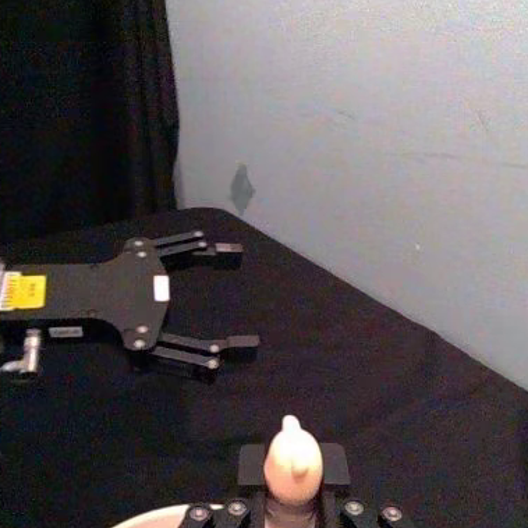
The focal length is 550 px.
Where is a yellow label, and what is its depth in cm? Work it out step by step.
Location: (25, 290)
Opposite edges: (6, 291), (45, 291)
Apparent span = 45 − 6 = 39 px
Physical span ≈ 2.1 cm
Distance from the camera = focal length × physical span / apparent span = 550 × 2.1 / 39 = 29.6 cm
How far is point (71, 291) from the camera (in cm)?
31.9
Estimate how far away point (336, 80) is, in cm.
56.7
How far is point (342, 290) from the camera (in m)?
0.610
